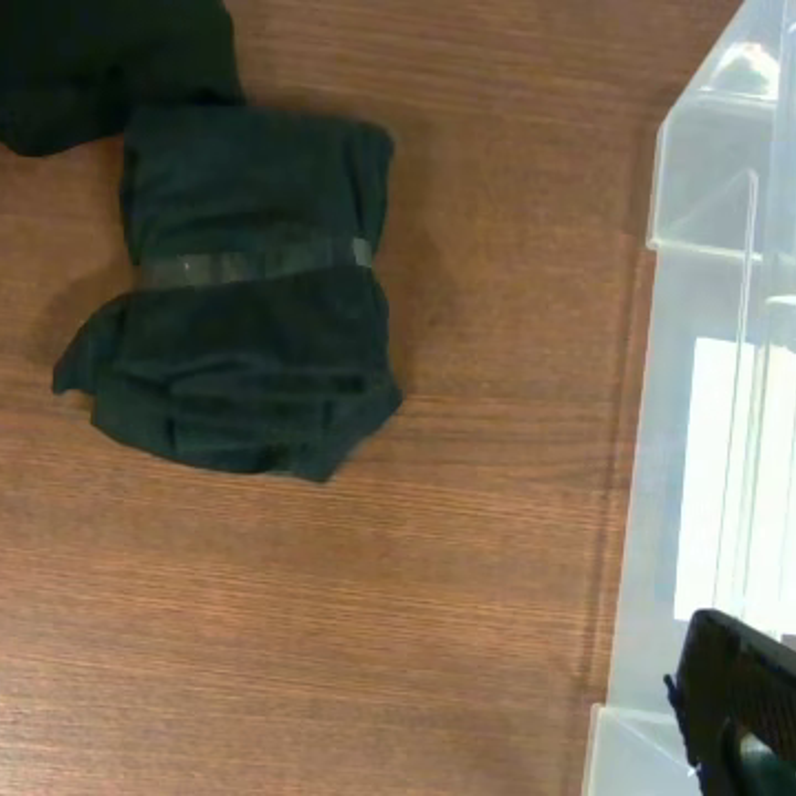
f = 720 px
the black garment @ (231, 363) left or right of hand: Left.
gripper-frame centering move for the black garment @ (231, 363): 0.04 m left, 0.04 m down.
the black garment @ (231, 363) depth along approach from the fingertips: 0.19 m.
